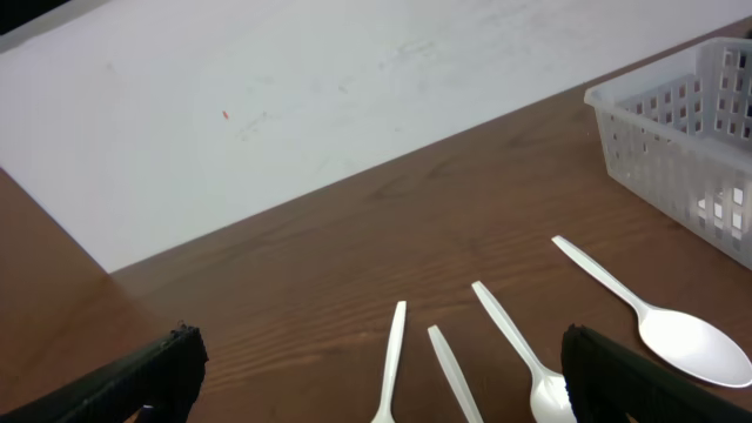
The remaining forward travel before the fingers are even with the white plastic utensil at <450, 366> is 0.13 metres.
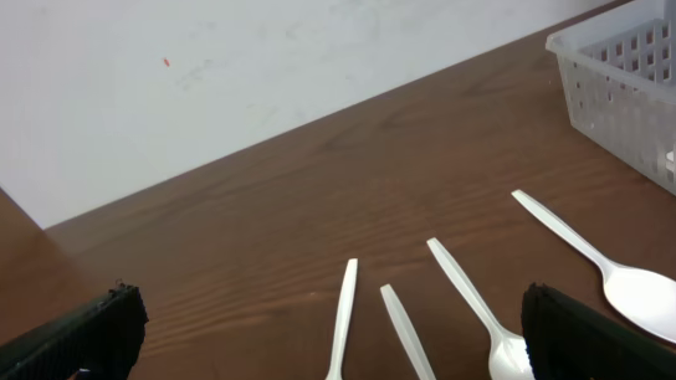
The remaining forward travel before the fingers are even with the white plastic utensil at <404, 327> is 0.13 metres.
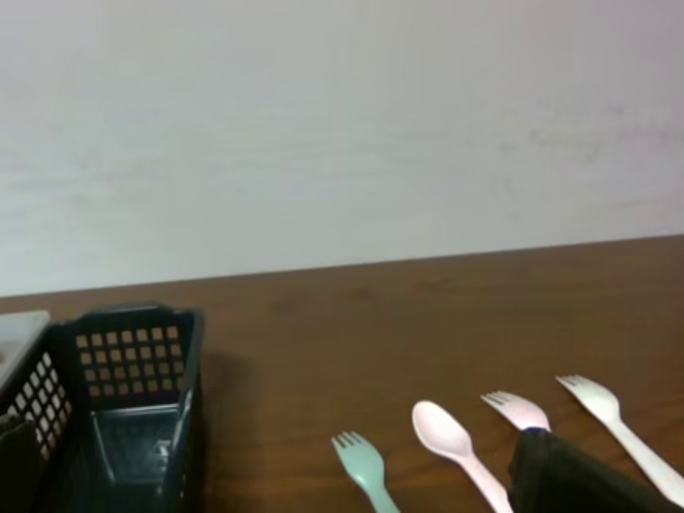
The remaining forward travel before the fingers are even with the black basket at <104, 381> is 0.26 metres.
